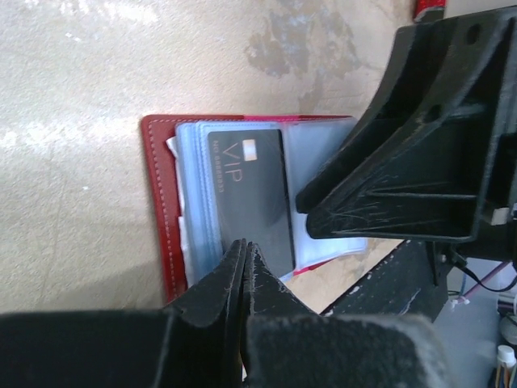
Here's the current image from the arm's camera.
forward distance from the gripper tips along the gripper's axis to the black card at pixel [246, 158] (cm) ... 4.4
